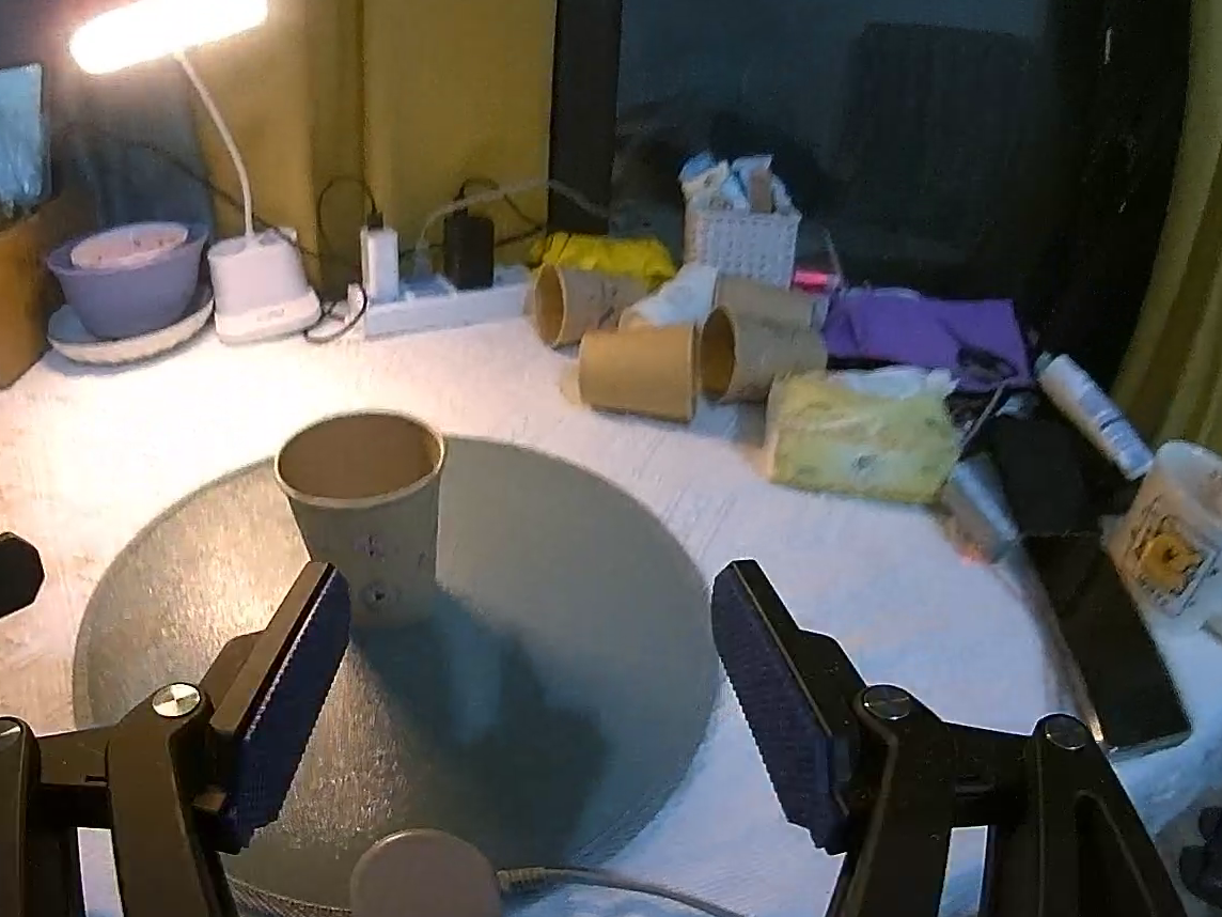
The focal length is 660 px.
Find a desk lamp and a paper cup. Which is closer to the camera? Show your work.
Desk lamp: pixel (263, 296), depth ≈ 58.9 cm
Paper cup: pixel (358, 480), depth ≈ 29.9 cm
Comparison: 29.9 < 58.9
Closer: paper cup
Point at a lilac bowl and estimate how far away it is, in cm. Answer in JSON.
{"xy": [121, 301], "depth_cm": 49.6}
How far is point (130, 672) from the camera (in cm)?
24.7
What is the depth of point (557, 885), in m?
0.181
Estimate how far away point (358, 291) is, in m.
0.598
